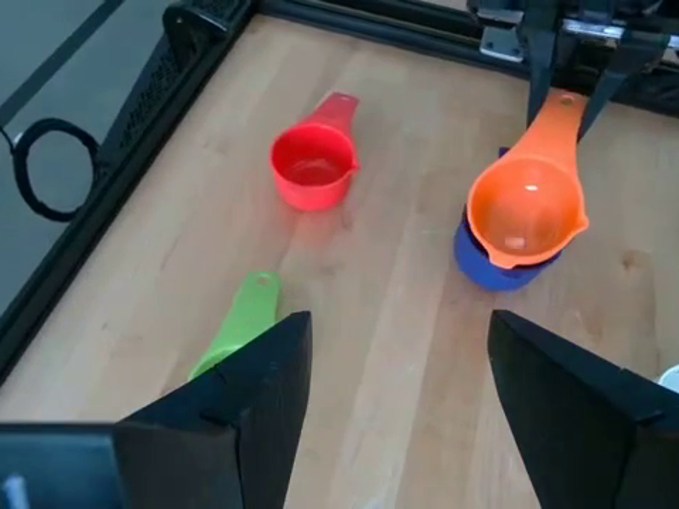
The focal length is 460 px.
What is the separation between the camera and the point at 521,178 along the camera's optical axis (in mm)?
331

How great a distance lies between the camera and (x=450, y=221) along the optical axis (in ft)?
1.426

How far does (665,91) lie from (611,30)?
10.56 inches

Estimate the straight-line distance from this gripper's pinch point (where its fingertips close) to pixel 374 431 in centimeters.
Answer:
25.6

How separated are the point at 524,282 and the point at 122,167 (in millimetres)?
374

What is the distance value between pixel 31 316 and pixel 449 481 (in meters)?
0.343

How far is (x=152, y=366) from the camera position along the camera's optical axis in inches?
14.22

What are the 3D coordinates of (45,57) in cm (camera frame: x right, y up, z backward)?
(-118.4, 79.8, -190.1)

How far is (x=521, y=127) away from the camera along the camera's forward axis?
49.8 centimetres

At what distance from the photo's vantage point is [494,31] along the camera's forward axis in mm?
537

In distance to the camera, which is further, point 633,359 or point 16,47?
point 16,47

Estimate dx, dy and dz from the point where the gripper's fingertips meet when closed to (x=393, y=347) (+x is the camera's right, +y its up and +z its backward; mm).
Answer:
(29, -55, -263)

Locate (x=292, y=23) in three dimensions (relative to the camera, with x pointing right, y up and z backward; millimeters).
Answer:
(-59, 290, -577)

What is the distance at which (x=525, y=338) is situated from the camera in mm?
86

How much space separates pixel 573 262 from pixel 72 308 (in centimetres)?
43.9

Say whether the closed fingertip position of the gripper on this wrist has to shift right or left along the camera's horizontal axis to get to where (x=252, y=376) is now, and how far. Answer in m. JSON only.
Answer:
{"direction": "left", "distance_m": 0.029}

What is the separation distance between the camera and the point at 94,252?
0.410 m

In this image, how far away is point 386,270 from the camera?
40.7cm

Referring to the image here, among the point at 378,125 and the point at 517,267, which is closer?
the point at 517,267

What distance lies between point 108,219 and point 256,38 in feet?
0.948

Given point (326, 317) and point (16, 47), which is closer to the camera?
point (326, 317)

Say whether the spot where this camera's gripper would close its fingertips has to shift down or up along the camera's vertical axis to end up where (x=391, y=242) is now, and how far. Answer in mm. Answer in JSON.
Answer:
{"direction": "up", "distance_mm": 31}

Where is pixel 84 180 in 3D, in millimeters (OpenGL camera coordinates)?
(-811, 237, -1494)

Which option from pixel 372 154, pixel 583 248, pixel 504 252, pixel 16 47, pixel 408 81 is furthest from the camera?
pixel 16 47

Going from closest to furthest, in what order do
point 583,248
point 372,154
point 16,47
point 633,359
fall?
point 633,359 → point 583,248 → point 372,154 → point 16,47

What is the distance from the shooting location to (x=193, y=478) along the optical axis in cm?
4.8

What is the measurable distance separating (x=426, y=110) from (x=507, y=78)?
0.119m
